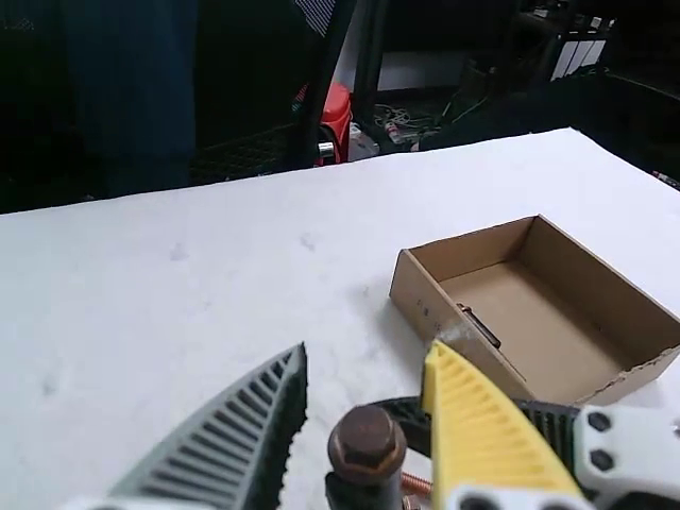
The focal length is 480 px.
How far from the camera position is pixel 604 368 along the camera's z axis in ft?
1.38

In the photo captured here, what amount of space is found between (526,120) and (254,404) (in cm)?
161.6

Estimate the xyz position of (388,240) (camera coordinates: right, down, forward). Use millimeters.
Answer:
(50, -18, 518)

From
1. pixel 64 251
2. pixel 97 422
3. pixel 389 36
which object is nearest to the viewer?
pixel 97 422

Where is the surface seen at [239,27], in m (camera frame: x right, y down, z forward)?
(-0.145, -0.327, 0.684)

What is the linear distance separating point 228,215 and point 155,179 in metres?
0.22

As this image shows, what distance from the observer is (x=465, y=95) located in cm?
241.0

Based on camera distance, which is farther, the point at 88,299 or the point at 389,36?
the point at 389,36

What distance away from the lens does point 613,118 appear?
1.46 metres

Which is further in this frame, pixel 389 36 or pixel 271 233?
pixel 389 36

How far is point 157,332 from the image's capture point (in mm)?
393

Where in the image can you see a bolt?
(367, 444)

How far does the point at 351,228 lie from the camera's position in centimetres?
52.1

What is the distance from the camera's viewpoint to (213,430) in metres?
0.09

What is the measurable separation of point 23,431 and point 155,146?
0.43 meters

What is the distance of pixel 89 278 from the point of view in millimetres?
436

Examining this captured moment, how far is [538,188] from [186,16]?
508 mm

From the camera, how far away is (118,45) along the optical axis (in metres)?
0.57
